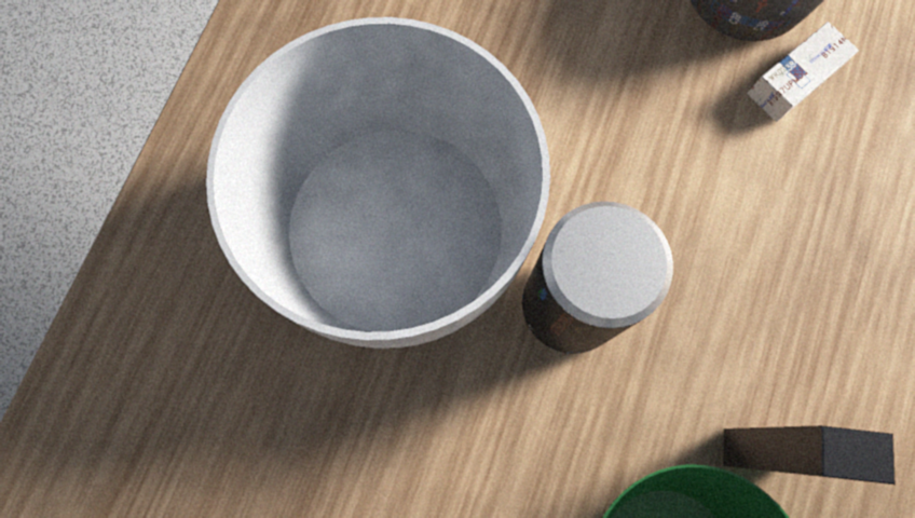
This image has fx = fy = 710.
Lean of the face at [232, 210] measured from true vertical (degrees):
3
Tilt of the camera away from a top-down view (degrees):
14
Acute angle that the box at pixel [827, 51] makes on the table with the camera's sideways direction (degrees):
40
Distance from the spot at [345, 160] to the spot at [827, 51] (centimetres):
34.3
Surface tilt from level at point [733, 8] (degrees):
86
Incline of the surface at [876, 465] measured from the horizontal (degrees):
0
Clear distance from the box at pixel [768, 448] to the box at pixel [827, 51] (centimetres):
21.8
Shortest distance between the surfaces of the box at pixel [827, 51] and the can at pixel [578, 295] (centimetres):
16.9
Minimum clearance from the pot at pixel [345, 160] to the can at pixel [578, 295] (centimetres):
0.5
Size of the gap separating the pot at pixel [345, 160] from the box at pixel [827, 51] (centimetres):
18.6
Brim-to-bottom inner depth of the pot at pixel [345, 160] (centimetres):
11.0
